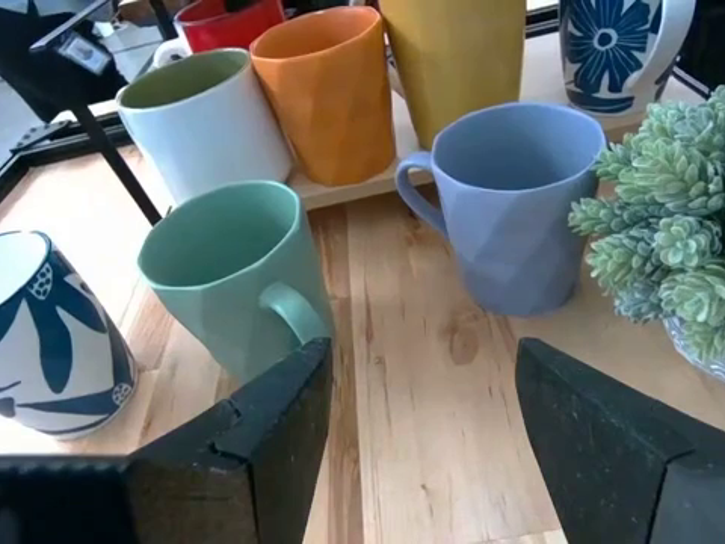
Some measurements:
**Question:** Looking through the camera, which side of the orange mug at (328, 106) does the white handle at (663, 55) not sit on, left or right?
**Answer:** Left.

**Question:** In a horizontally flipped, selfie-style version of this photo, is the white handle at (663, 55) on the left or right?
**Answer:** Left.

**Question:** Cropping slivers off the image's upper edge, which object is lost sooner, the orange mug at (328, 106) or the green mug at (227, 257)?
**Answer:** The orange mug.

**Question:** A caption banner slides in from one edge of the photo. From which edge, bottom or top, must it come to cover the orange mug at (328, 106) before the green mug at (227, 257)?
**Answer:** Top.

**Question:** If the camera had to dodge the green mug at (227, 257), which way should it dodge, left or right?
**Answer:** Right.

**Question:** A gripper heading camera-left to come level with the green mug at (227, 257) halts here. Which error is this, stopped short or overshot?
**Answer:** Stopped short.

